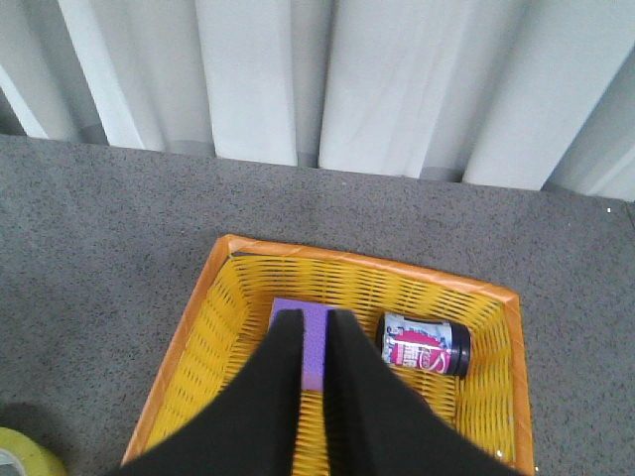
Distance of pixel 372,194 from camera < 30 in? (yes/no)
yes
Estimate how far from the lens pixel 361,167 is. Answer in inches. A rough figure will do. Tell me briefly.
Measured from the camera, pixel 361,167 is 23 in away.
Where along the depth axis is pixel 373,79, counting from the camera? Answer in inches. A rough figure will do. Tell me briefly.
The camera is separated from pixel 373,79 by 19 in.
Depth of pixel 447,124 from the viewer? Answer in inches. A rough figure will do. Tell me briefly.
Pixel 447,124 is at a depth of 22 in.
